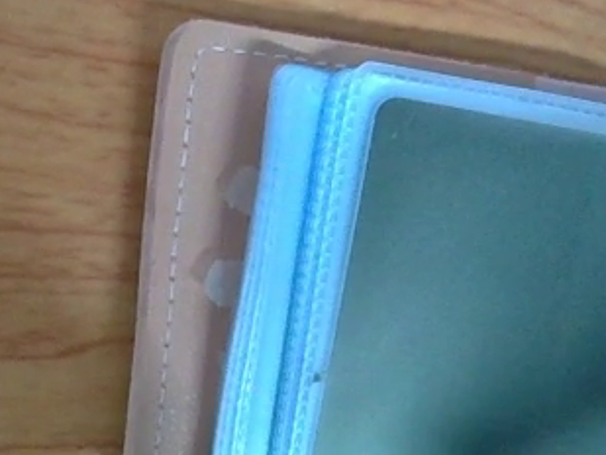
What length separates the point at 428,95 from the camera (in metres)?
0.112

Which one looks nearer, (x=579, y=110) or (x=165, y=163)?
(x=165, y=163)

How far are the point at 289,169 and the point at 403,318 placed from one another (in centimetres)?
2.8

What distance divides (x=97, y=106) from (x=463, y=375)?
67mm

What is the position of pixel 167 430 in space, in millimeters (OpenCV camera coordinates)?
(-19, 29, 107)

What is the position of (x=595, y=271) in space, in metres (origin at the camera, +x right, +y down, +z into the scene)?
(0.044, 0.007, 0.126)

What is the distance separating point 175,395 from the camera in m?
0.107

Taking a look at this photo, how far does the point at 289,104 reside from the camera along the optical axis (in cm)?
10.6

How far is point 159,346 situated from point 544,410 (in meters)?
0.062

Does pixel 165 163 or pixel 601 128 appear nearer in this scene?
pixel 165 163

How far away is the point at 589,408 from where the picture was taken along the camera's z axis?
0.423 feet

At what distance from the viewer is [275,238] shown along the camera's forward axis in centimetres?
10.7

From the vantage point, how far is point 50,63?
0.096 m

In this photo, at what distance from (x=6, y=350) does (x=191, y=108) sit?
0.134 ft

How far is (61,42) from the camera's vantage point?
96mm

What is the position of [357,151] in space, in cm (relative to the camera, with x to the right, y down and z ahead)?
(0.7, -1.0, 10.8)

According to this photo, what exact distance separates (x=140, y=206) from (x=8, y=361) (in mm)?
28

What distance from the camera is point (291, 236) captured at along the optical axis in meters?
0.108

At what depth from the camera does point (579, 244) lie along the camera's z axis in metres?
0.125
